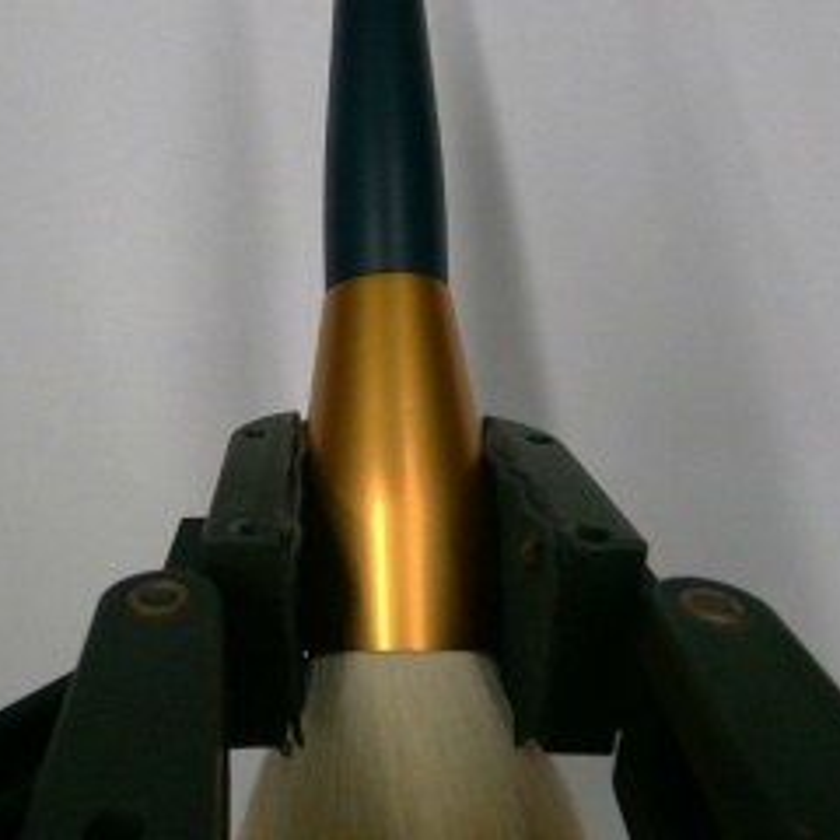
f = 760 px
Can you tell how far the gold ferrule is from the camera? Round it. 3 inches
